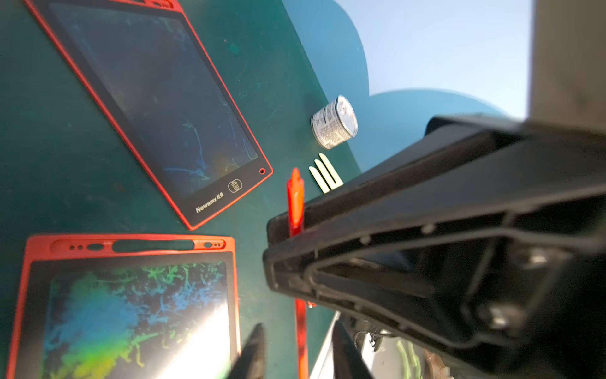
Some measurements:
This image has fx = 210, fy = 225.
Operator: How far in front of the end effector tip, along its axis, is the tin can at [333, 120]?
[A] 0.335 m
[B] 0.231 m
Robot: [A]
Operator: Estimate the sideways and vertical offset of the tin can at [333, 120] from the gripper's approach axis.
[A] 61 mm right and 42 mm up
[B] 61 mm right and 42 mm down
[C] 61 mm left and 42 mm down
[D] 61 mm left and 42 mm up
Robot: [A]
